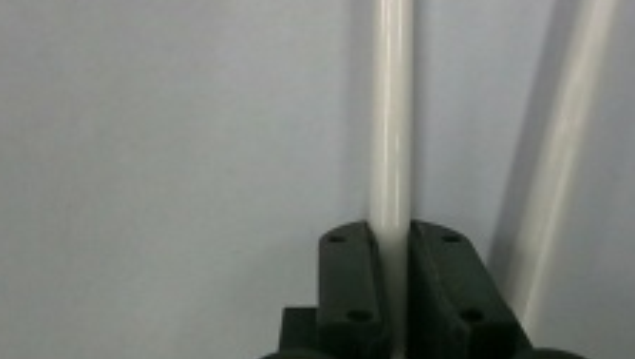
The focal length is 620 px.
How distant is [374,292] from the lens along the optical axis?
79 mm

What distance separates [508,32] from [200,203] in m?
0.062

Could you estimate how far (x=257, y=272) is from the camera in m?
0.114

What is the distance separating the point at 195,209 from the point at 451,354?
6.0 cm

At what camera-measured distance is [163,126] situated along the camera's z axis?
0.372 ft

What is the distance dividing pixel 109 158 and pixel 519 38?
7.6 centimetres

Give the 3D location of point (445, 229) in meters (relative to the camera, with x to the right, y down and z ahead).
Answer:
(0.021, 0.008, 0.102)

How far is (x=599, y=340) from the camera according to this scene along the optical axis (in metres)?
0.110

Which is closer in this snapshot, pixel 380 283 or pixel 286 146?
pixel 380 283

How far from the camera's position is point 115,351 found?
119 mm

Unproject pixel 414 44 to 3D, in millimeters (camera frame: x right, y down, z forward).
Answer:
(17, -23, 108)

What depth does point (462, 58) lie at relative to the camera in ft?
0.352

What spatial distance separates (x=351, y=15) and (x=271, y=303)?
0.175 ft

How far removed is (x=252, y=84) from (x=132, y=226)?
35 millimetres

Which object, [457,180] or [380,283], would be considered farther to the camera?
[457,180]

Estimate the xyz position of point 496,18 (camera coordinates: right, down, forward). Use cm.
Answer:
(3.0, -2.7, 10.6)

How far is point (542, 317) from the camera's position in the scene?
0.110 m

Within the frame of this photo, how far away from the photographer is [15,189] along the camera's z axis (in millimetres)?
117

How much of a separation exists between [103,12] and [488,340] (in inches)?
3.38

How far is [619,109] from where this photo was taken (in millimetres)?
106

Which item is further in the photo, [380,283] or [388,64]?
[388,64]
